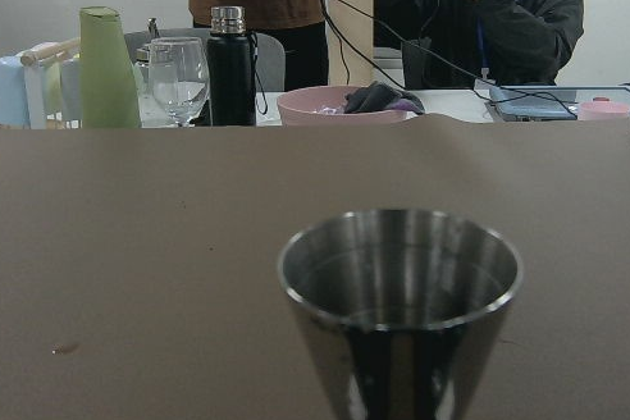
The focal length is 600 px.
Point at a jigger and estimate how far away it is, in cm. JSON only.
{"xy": [398, 306], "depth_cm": 18.1}
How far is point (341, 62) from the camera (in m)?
1.281
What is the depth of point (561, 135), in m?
0.669
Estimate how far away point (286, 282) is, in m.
0.162
